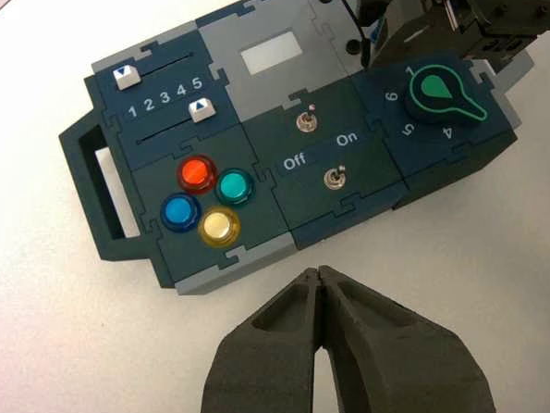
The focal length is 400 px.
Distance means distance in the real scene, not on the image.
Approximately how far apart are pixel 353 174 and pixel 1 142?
15.26 inches

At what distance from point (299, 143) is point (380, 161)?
0.220ft

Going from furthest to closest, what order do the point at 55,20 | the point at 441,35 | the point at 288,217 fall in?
1. the point at 55,20
2. the point at 288,217
3. the point at 441,35

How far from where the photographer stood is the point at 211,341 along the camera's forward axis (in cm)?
38.9

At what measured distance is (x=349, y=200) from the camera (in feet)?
1.04

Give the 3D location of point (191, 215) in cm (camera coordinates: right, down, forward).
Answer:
(-6.5, 0.7, 32.0)

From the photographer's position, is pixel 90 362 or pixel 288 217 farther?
pixel 90 362

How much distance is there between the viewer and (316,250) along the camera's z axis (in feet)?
1.31

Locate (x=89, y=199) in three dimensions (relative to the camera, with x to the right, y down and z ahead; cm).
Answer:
(-15.3, -0.6, 33.7)

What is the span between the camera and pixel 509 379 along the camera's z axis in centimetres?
36.1

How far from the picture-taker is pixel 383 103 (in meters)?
0.33

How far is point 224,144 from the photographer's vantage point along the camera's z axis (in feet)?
1.10

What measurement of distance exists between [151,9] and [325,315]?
1.516ft

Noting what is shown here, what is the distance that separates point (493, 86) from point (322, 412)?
32.6 cm

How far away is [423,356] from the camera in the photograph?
0.07m

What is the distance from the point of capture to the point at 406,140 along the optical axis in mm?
323

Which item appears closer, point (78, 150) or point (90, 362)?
point (78, 150)
